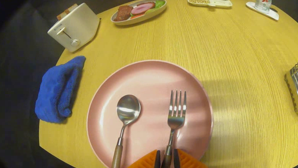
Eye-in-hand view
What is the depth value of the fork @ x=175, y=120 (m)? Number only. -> 0.161
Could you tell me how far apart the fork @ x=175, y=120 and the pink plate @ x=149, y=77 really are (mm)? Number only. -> 94
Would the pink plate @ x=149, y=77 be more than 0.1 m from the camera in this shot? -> Yes
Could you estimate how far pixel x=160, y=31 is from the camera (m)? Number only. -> 0.295
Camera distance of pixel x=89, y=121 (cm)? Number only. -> 19.5
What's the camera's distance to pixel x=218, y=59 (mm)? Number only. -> 202
